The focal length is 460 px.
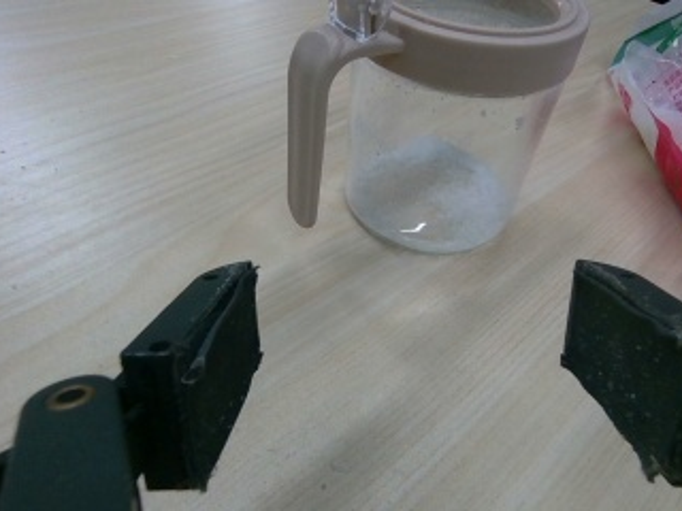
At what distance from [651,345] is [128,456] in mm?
76

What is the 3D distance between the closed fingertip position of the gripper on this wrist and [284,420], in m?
0.07

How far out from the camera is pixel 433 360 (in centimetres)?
16.2

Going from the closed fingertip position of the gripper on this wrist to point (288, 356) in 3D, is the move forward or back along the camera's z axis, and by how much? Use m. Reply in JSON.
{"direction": "forward", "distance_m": 0.049}

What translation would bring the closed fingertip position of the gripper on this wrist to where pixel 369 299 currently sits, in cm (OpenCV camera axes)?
(-0.7, 0.9, 6.7)

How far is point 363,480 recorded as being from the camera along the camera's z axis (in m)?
0.14

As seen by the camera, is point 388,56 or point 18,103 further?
point 18,103

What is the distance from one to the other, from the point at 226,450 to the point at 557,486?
10.0cm

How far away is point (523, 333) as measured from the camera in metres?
0.17

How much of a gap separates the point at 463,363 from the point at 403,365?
0.02m

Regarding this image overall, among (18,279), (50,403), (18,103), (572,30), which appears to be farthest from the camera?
(18,103)

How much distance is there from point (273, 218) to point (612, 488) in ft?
0.53

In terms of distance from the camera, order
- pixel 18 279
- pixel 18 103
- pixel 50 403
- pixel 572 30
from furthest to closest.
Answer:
pixel 18 103 > pixel 18 279 > pixel 572 30 > pixel 50 403

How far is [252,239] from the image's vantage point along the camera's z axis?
20.0 centimetres

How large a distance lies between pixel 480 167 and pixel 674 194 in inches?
5.33

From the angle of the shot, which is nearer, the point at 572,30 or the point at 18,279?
the point at 572,30

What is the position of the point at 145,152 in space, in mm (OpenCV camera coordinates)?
(-96, -51, 237)

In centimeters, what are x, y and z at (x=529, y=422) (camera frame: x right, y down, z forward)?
(6.2, 5.5, 14.7)

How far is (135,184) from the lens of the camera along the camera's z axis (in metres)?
0.22

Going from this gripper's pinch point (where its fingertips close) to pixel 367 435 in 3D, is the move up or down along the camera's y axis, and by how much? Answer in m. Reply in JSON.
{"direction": "down", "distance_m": 0.049}

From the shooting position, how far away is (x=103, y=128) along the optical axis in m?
0.25

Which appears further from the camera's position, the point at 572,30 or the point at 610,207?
the point at 610,207

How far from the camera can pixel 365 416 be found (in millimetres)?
148

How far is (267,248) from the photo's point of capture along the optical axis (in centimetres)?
19.6

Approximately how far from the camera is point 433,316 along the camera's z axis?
17.4 cm

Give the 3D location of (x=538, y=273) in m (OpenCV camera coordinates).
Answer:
(0.084, 0.008, 0.191)

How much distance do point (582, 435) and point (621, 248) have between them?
99 millimetres
